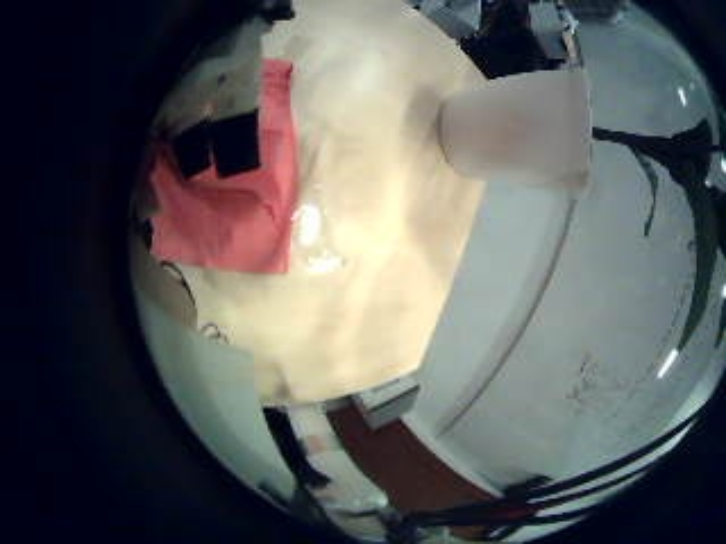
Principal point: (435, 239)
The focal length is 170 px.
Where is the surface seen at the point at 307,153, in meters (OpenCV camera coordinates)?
(-0.137, -0.093, 0.142)

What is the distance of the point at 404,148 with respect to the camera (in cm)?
21.8

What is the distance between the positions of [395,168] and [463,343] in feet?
3.13

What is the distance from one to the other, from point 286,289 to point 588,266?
0.86 m

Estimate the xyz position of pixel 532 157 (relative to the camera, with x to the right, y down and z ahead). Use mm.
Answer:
(110, -94, 166)

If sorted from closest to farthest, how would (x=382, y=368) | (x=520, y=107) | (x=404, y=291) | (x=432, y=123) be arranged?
(x=520, y=107)
(x=432, y=123)
(x=404, y=291)
(x=382, y=368)

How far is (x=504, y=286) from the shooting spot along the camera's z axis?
0.75 m

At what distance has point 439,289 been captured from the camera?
14.78 inches

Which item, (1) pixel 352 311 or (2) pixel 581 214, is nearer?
(1) pixel 352 311

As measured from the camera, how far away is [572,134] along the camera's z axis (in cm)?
11.9

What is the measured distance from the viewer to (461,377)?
2.732 ft

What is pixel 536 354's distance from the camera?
596 mm

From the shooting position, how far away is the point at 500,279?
765 mm

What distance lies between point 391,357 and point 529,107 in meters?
0.51

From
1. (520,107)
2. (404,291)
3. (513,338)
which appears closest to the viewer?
(520,107)

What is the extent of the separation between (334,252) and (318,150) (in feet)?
0.41

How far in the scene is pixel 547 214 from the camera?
643 mm

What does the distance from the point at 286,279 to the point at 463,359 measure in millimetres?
993

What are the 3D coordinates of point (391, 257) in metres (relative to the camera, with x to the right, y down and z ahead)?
(-0.069, 0.028, 0.262)

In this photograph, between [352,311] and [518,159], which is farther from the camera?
[352,311]

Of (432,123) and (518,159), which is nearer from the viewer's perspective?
(518,159)

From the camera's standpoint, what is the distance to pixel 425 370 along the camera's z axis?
3.357 feet

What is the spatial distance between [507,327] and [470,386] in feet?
1.54
